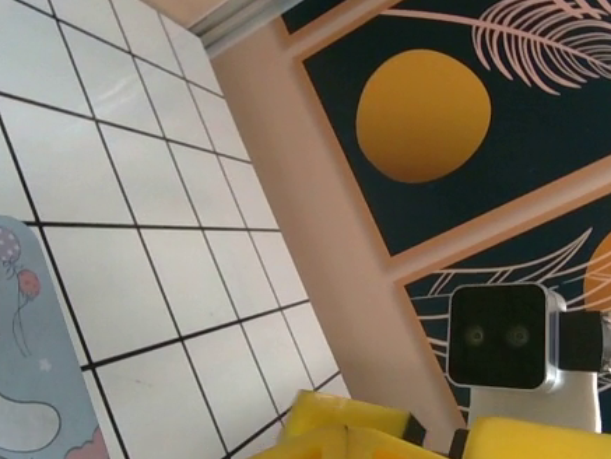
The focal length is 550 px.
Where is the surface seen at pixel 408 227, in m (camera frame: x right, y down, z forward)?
(0.139, -0.003, 0.736)

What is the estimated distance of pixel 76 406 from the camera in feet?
0.787

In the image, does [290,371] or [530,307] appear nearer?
[530,307]

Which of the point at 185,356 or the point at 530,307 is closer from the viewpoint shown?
the point at 530,307

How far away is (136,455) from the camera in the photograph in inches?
13.95

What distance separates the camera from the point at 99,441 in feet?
0.795

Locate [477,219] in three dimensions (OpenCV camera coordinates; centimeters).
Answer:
(22.3, -1.3, 70.4)

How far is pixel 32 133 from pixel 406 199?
1.533ft

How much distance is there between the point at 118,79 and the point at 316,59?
0.326 metres

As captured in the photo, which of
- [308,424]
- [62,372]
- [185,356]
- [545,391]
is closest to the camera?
[308,424]

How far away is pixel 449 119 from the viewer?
720 mm

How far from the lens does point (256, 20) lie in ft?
2.666

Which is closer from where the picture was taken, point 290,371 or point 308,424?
point 308,424

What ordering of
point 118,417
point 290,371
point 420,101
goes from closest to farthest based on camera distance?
point 118,417
point 290,371
point 420,101

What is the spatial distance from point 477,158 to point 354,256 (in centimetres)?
20.8

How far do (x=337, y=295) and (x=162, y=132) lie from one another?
1.064ft

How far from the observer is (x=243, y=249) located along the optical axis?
623mm

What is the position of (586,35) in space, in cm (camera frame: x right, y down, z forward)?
(34.3, -23.6, 66.0)

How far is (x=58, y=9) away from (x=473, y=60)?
0.480 metres

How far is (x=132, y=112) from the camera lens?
542mm

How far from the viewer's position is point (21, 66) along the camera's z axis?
43.0 cm

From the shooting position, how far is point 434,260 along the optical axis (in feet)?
2.369

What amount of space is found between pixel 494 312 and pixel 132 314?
286 mm
